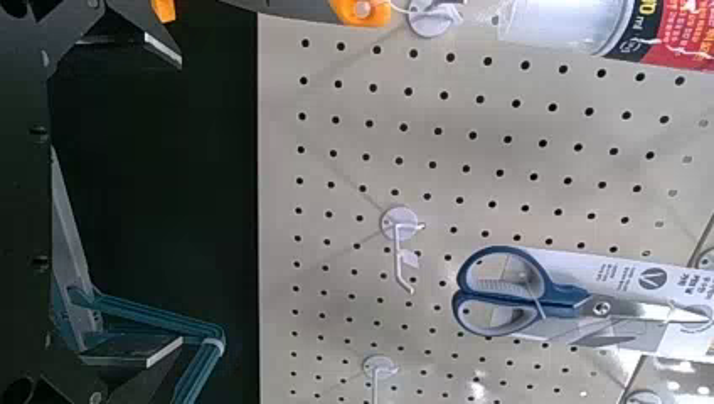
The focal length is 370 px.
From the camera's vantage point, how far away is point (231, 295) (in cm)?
41.1

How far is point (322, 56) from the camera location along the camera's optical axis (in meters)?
0.293

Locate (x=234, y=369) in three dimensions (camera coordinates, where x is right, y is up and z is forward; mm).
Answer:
(-154, -202, 450)

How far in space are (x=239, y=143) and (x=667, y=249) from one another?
401 mm

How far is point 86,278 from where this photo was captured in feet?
0.928

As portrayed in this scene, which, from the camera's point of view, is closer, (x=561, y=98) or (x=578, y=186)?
(x=561, y=98)

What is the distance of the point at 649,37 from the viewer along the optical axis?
182 mm

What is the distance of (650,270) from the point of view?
0.797 feet

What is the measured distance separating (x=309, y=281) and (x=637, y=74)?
331 millimetres

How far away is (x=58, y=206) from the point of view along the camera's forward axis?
0.828ft

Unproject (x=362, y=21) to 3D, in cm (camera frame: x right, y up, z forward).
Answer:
(0.2, 10.9, 21.3)

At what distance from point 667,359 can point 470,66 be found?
0.355 metres

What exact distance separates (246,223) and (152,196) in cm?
10.2

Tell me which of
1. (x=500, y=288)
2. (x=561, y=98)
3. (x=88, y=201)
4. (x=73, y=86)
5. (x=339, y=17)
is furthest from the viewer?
(x=88, y=201)

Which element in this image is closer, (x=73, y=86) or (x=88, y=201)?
(x=73, y=86)

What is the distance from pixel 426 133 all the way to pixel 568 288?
157 millimetres

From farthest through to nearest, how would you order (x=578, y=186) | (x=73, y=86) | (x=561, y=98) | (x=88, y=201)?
(x=88, y=201)
(x=73, y=86)
(x=578, y=186)
(x=561, y=98)

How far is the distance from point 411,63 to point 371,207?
5.04 inches

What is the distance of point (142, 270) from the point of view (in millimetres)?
411

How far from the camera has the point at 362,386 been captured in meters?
0.413

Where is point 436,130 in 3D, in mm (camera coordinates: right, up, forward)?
(65, 64, 306)

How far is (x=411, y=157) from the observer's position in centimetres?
31.5
